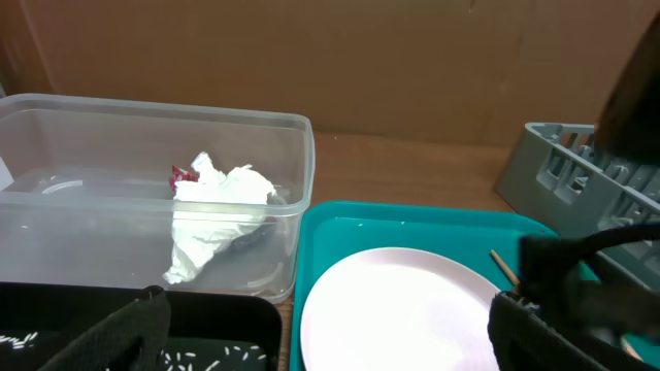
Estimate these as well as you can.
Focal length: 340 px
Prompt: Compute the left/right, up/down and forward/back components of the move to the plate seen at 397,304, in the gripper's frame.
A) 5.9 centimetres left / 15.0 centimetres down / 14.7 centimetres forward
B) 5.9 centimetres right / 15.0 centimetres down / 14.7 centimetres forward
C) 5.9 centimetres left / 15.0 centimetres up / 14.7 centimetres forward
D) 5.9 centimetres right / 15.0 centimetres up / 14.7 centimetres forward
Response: B

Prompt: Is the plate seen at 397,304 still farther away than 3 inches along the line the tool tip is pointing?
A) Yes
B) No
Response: A

